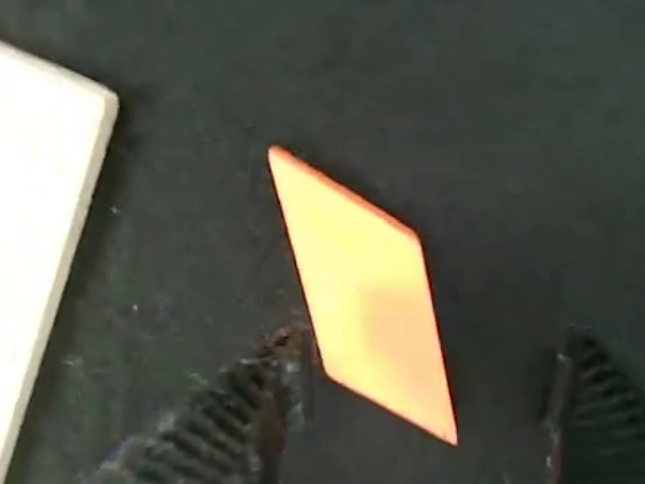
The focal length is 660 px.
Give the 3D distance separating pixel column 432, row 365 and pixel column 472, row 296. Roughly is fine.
2 cm
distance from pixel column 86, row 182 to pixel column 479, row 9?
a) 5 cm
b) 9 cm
b
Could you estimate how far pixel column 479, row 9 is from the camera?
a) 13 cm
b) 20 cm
a
